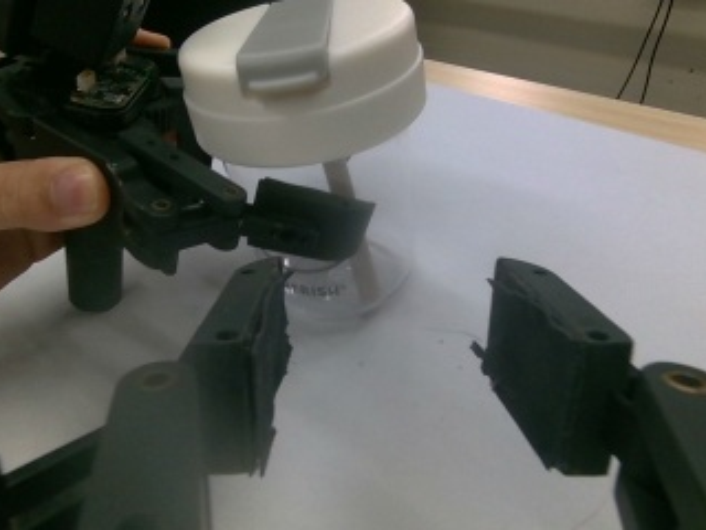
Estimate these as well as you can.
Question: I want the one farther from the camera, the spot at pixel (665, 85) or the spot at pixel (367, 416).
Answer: spot at pixel (665, 85)

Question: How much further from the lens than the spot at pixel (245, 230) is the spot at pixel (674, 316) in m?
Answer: 0.058

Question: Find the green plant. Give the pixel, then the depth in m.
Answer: Not in frame

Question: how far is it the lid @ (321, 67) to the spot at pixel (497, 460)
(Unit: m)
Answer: 0.136

